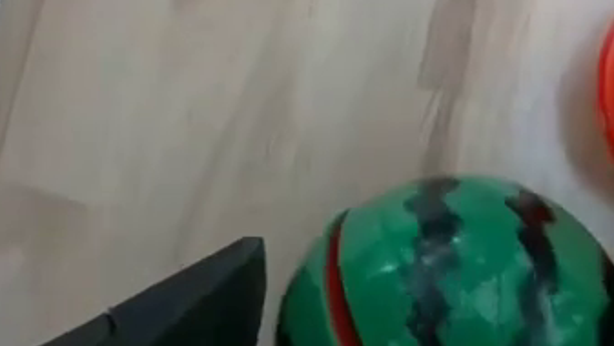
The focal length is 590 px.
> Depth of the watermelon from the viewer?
8.4 cm
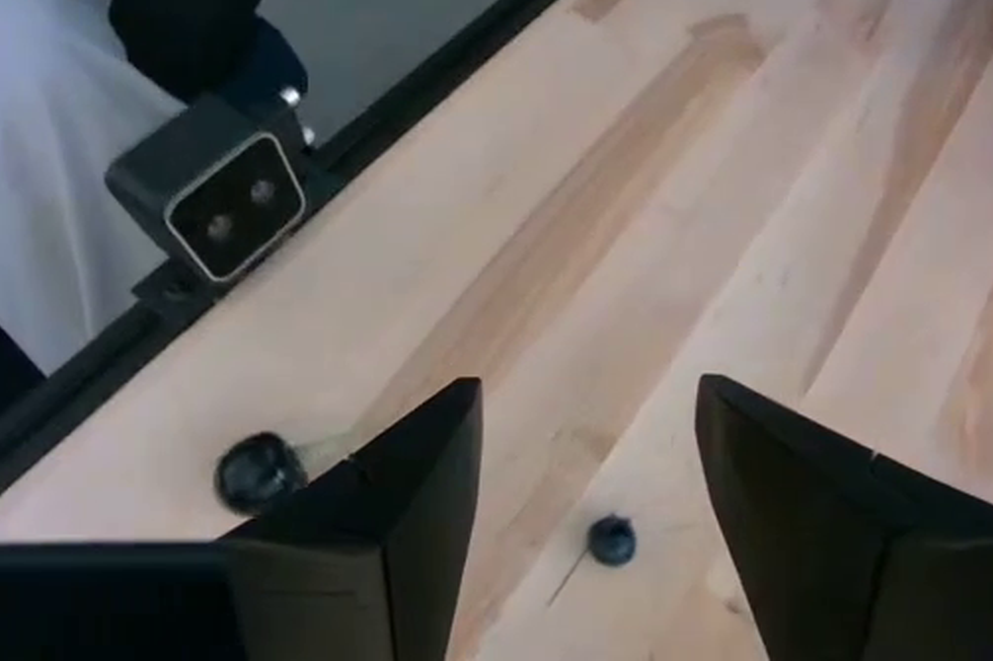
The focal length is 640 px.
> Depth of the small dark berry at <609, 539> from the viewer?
19.8 cm
